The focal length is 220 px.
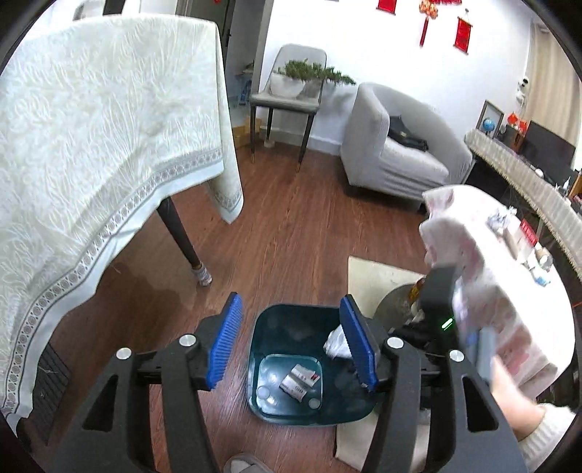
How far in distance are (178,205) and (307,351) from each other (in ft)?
2.823

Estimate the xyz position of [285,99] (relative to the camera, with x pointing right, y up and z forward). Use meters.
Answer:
(-0.022, 0.844, 1.140)

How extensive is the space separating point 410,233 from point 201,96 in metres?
1.171

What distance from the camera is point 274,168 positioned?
1.351 meters

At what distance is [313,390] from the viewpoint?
51.4cm

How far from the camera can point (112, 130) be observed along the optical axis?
0.161 meters

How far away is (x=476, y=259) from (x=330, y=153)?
163.1 cm

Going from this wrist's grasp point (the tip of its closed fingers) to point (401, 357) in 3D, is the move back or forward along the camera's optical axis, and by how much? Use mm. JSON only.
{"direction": "back", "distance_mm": 61}

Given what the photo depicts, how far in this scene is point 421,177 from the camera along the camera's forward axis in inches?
40.78

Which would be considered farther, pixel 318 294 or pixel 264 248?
pixel 264 248

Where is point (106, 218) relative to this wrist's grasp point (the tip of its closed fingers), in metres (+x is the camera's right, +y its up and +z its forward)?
(-0.209, 0.061, 0.062)

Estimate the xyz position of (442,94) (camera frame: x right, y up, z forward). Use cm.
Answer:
(116.3, 111.1, 111.3)

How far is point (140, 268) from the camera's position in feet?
2.291

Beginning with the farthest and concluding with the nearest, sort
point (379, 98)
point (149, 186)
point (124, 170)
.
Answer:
point (379, 98) → point (149, 186) → point (124, 170)

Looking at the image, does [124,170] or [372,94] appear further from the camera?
[372,94]

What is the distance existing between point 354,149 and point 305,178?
35.7cm

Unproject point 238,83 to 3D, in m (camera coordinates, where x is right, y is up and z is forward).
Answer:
(-0.699, 2.166, 2.453)

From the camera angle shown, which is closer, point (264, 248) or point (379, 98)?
point (264, 248)

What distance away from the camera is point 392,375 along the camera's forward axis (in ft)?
0.210

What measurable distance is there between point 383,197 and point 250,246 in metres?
0.935

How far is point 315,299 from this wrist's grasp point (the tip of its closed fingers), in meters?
0.640

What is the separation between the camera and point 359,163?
3.546ft

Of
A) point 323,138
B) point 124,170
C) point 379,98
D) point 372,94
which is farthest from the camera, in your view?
point 323,138

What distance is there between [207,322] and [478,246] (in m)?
0.332

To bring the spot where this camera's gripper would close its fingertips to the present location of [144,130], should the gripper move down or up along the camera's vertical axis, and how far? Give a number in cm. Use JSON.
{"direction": "up", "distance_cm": 17.7}

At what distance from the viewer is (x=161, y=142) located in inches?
10.12

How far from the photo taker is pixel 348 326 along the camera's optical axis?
107 mm
